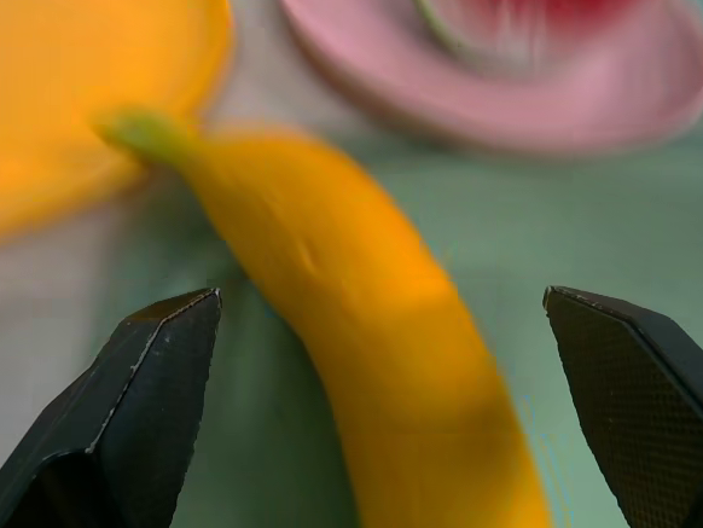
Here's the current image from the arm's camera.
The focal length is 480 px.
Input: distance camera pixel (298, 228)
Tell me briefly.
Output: Pixel (298, 228) appears at a camera distance of 10.6 centimetres.
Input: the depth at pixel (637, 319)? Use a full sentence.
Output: From the look of it, pixel (637, 319) is 7.6 centimetres from the camera.
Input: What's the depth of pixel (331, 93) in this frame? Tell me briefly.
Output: Pixel (331, 93) has a depth from the camera of 17.6 centimetres.
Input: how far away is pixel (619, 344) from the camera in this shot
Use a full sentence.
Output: From where the picture was taken, pixel (619, 344) is about 7.6 centimetres away.
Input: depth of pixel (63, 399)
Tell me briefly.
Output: Pixel (63, 399) is at a depth of 6.3 centimetres.
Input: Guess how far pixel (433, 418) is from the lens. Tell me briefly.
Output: The camera sees pixel (433, 418) at a depth of 9.0 centimetres.
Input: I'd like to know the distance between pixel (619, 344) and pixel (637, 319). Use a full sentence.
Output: The actual distance between pixel (619, 344) and pixel (637, 319) is close to 0.5 centimetres.
